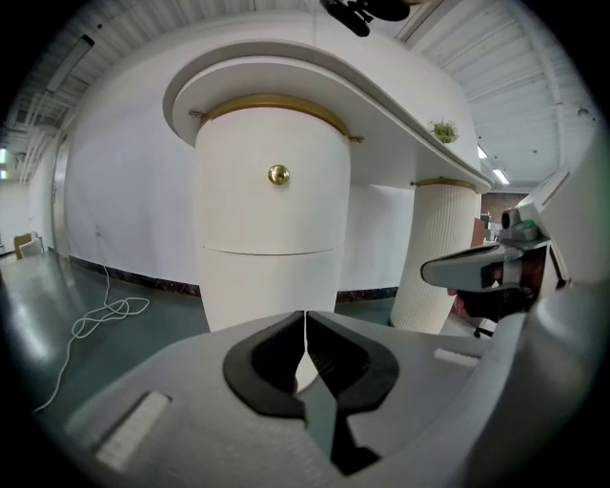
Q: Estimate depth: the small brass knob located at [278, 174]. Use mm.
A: Estimated at 177 mm.
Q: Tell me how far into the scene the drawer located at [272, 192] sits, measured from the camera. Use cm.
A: 18.8 cm from the camera.
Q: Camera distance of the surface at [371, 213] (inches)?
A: I'd say 30.5 in.
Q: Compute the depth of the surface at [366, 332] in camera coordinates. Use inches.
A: It's 2.9 in away.
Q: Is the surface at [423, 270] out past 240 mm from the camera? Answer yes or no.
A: no
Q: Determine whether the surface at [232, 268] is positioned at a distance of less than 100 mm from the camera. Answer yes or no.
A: no
